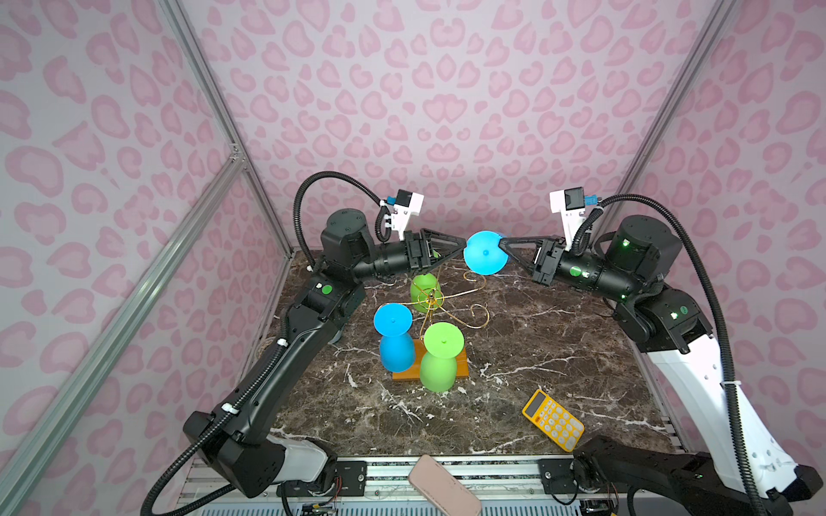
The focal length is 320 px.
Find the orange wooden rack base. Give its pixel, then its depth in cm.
(462, 363), 91.8 cm
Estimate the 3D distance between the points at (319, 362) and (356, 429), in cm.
22.5
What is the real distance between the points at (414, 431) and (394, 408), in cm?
7.7
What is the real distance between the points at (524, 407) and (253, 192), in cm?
103.1
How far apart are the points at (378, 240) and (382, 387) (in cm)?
52.1
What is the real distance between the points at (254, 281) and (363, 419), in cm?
58.3
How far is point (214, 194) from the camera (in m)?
0.806
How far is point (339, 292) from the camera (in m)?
0.473
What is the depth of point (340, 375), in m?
0.917
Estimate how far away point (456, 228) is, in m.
1.188
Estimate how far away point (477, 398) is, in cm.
87.1
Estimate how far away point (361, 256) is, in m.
0.490
